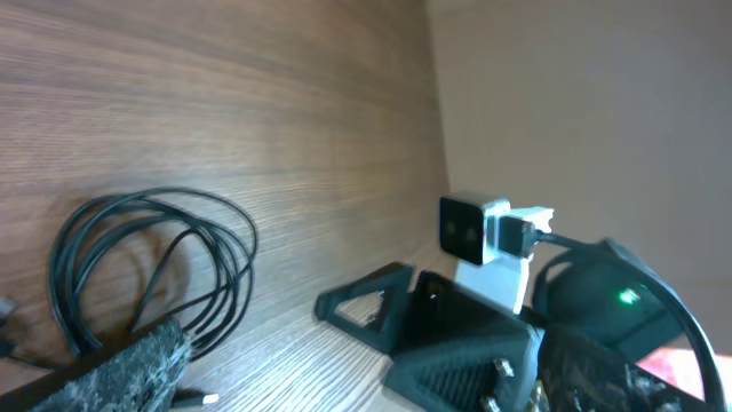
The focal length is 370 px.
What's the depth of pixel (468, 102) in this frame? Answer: 31.7 in
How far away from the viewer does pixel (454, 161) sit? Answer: 33.1 in
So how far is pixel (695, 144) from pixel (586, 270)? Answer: 23.7 in
